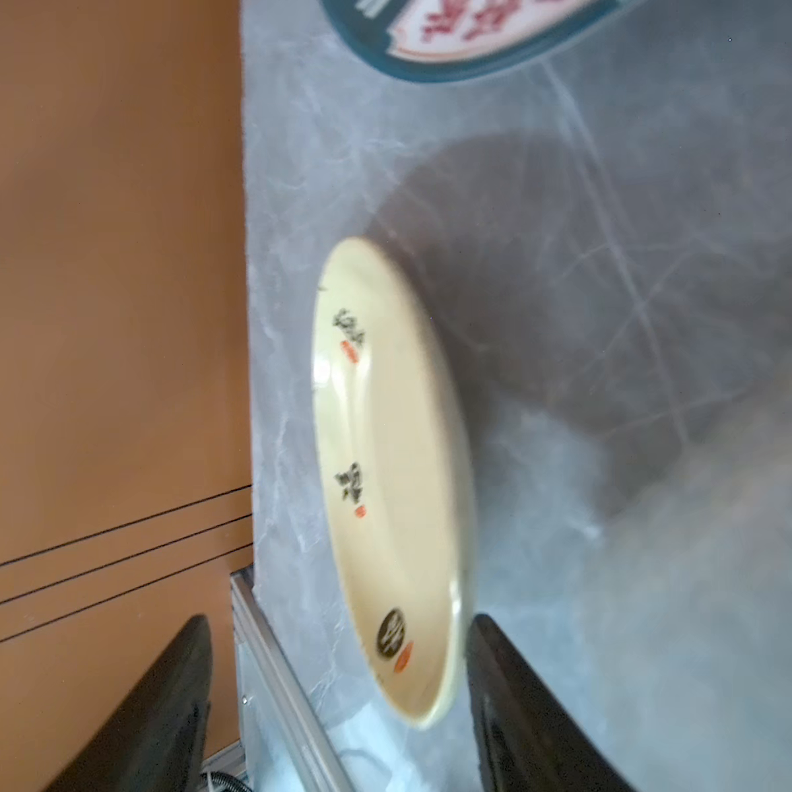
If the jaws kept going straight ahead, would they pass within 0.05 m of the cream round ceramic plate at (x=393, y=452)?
yep
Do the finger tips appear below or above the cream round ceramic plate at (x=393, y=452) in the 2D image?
below
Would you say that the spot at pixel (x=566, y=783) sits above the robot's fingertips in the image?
nope
